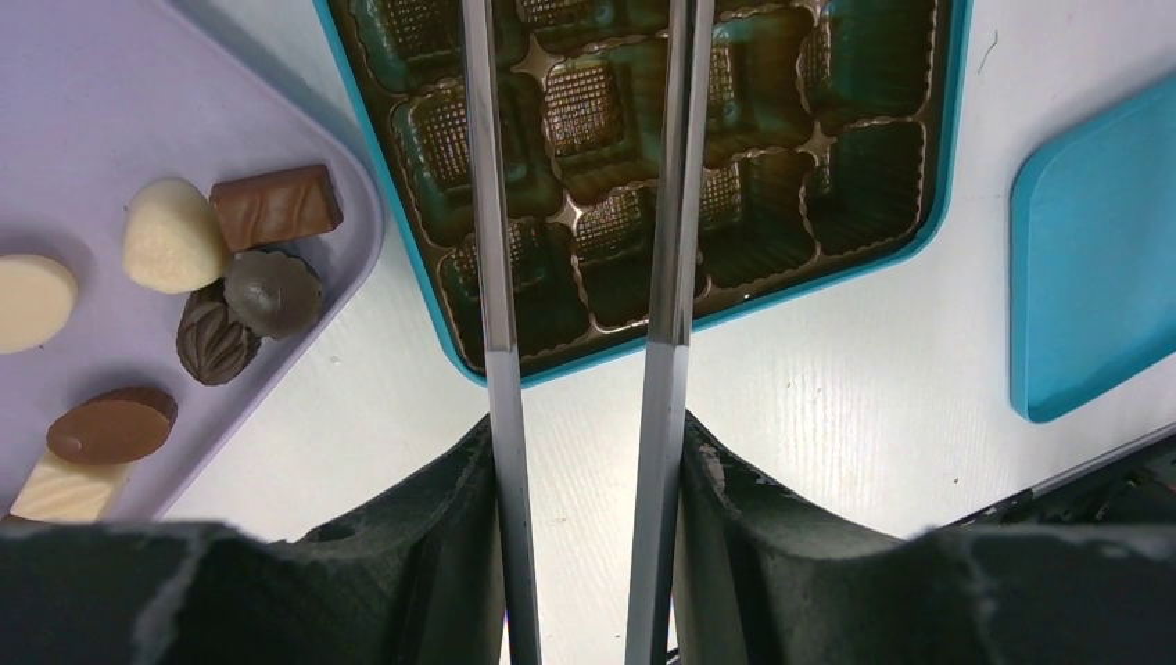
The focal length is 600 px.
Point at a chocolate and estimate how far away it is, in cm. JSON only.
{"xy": [275, 207], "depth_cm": 18.4}
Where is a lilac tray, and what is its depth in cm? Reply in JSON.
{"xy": [132, 107], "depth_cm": 17.4}
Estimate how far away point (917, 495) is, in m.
0.39
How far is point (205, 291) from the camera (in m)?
0.19
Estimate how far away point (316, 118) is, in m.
0.19
